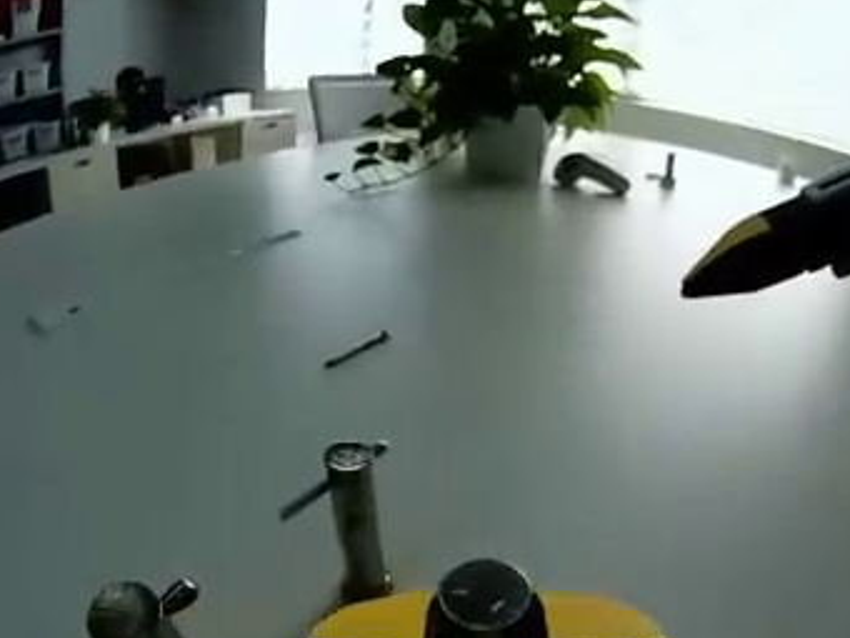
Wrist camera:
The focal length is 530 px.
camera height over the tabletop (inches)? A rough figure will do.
It's 6 in up.
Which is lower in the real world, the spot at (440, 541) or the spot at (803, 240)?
It's the spot at (440, 541).
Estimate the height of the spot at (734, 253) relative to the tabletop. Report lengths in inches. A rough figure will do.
Its height is 4 in.
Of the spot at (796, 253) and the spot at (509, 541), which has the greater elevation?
The spot at (796, 253) is higher.
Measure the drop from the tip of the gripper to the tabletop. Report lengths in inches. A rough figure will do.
The drop is 2 in.
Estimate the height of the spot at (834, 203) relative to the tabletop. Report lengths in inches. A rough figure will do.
Its height is 5 in.
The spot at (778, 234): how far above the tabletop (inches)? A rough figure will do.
Its height is 5 in.
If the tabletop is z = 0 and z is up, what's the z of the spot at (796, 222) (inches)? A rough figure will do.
Its height is 5 in.
